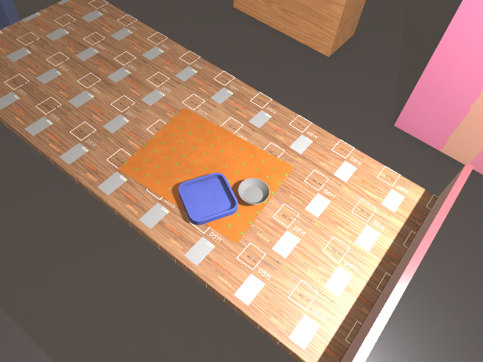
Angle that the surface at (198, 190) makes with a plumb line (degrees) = 90 deg
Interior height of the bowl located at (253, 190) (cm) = 1.8cm
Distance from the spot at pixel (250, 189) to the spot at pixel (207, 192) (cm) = 12.3cm
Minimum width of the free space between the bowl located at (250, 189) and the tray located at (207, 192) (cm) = 1.1cm
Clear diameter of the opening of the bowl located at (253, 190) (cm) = 8.5cm
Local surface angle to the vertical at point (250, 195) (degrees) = 89 deg
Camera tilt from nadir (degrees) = 36 deg
